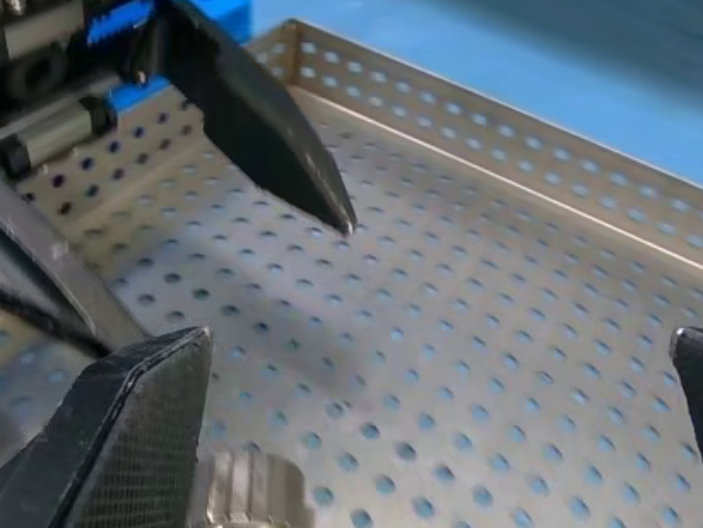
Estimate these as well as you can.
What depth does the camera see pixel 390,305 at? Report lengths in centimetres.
Roughly 27.6 cm
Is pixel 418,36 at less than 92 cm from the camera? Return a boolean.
True
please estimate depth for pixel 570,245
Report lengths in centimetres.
Roughly 31.7 cm
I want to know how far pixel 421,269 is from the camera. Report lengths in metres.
Roughly 0.293 m
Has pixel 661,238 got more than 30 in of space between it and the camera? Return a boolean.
False
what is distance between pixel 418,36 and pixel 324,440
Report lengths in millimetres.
Roughly 293 mm
